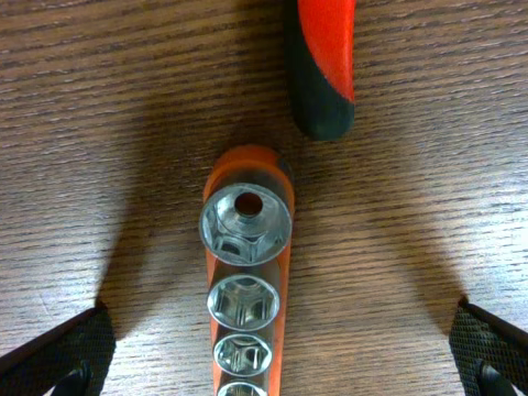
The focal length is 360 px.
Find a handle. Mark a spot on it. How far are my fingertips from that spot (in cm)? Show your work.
Where the fingertips would meet: at (281, 325), depth ≈ 9.5 cm
Handle: at (319, 20), depth ≈ 5.8 cm
Forward = object depth − fingertip depth = 5.8 − 9.5 = -3.7 cm
Right of the fingertips ≈ 0.7 cm
Down from the fingertips ≈ -6.3 cm
Distance = √(forward² + right² + down²) = √((-3.7)² + 0.7² + (-6.3)²) = 7.3 cm
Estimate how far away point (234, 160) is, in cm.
7.1
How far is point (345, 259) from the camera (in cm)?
8.8
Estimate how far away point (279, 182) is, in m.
0.067
